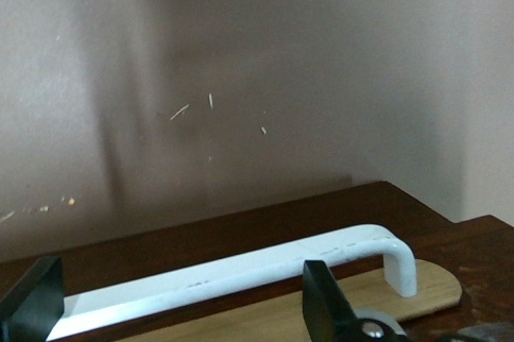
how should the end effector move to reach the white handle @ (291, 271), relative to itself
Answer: 4.6 centimeters right, then 0.6 centimeters down, then 1.1 centimeters forward
